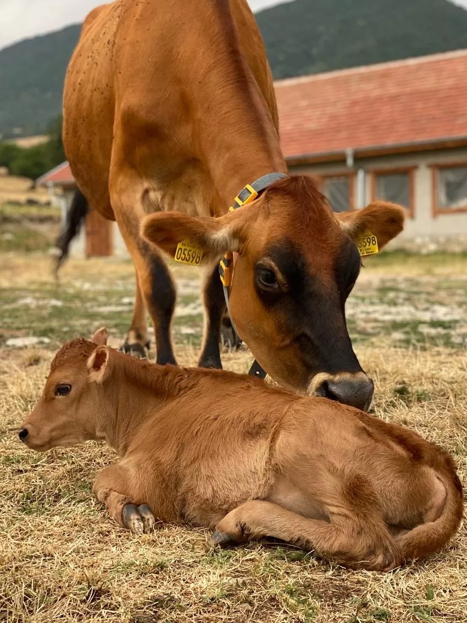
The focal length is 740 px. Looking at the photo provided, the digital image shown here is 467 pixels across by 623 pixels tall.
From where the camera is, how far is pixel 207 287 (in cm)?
531

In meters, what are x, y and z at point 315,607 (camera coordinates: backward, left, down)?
(-2.44, -0.27, 0.98)

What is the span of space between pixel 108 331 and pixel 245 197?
453 cm

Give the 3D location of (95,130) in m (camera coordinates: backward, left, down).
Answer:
(-6.49, 1.20, -1.58)

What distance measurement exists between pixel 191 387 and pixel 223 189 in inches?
53.4

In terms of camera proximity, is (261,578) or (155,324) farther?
(155,324)

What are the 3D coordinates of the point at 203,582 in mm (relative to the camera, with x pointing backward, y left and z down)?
(-2555, 103, 933)

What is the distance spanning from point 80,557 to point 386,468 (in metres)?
1.21

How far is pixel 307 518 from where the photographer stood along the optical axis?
2.89 meters

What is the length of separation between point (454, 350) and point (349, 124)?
1809cm

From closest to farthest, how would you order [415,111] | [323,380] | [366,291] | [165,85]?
[323,380] → [165,85] → [366,291] → [415,111]

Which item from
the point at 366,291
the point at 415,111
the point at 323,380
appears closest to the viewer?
the point at 323,380

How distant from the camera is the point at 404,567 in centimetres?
273

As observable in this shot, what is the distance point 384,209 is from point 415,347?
3006 millimetres

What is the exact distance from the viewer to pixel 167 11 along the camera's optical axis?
17.5 feet

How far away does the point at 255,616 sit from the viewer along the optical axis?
2.39 meters

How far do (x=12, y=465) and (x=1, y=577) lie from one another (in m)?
1.33

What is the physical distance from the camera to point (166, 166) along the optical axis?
527cm

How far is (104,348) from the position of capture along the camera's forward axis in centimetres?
353

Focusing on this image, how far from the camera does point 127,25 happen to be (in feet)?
19.0

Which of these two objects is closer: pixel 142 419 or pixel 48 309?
pixel 142 419

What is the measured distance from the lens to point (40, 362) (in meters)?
6.21
